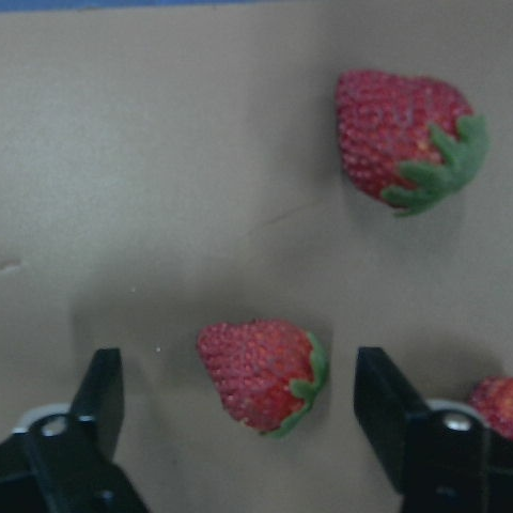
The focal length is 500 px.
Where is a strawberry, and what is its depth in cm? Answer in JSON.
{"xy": [414, 141], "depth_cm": 11.0}
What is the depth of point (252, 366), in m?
0.129
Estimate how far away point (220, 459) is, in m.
0.164
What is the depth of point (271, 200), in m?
0.141
